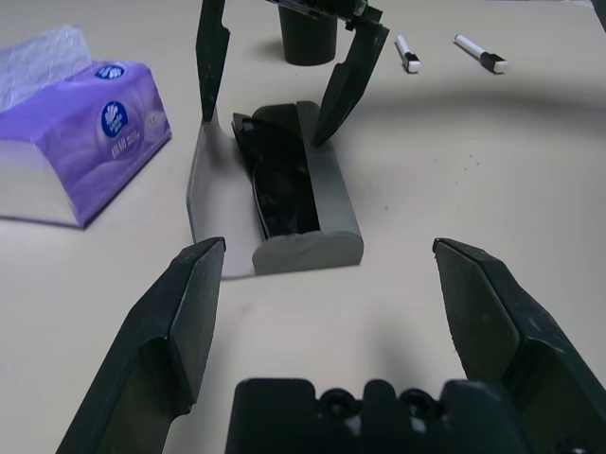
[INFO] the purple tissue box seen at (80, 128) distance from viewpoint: 0.22 metres
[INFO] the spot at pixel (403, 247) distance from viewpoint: 0.21 metres
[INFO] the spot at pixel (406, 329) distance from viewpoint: 0.17 metres
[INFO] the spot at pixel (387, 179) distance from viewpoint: 0.26 metres
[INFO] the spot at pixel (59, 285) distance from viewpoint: 0.20 metres
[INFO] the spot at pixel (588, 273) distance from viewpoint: 0.19 metres
